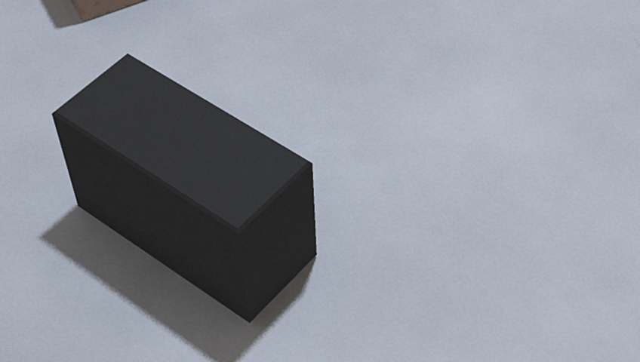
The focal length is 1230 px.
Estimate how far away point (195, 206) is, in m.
0.297
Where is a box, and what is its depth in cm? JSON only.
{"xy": [189, 184], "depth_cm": 30.0}
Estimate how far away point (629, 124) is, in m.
0.363
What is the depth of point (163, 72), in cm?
38.2
